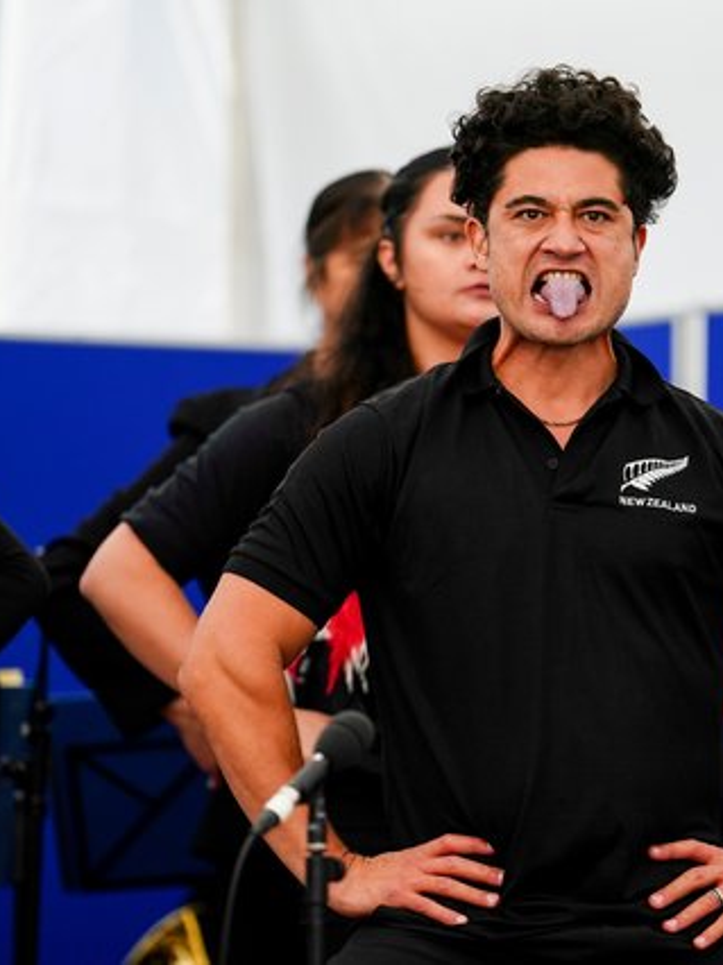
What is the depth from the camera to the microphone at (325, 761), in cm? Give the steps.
Edge pixels: (356, 710), (260, 835)
Real size across the line of sight ≈ 19.3 cm
Size in the image = √((356 − 260)² + (835 − 710)²) = 158 px
Focal length ≈ 4390 px
Distance = focal length × real size / size in the image = 4390 × 19.3 / 158 = 536.2 cm
